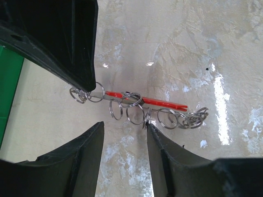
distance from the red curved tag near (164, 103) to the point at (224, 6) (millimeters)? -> The distance is about 171 mm.
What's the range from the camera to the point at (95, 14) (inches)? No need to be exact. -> Approximately 5 in.
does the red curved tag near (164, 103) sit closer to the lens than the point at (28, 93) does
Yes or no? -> yes
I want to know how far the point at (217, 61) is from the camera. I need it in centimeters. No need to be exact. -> The point at (217, 61) sits about 22 cm away.
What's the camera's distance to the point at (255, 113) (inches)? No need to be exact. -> About 8 in from the camera.
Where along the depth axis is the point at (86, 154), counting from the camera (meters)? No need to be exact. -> Close to 0.09 m.
